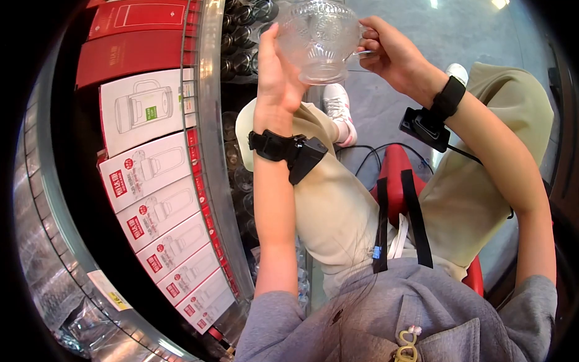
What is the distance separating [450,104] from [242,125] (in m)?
0.300

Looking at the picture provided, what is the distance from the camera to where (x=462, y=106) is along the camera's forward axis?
12.7cm

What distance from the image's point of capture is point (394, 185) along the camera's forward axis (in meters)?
0.434

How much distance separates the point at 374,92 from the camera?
62.9 centimetres

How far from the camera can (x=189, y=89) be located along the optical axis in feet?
0.918

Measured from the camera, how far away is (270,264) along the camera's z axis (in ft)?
0.900

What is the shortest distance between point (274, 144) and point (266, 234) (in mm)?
145

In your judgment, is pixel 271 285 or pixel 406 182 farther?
pixel 406 182

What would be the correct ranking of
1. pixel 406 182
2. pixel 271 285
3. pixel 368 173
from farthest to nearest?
pixel 368 173 → pixel 406 182 → pixel 271 285

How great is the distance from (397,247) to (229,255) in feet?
1.311

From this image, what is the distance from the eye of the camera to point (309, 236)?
355 mm

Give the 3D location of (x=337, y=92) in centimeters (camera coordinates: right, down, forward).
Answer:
(17.5, -33.6, 64.8)

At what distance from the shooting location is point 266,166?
24.9 centimetres

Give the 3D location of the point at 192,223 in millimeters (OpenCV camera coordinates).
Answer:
(-206, 86, 358)

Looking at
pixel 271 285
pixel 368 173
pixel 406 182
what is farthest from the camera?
pixel 368 173

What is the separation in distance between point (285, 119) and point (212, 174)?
209 mm

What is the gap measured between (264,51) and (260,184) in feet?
0.570

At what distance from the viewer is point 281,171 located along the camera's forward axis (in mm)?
256

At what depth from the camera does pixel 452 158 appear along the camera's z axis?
0.241m

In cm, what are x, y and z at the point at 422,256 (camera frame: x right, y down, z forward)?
(25.5, 14.2, 28.0)

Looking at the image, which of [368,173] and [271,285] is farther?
[368,173]

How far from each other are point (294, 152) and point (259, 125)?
6.0 cm
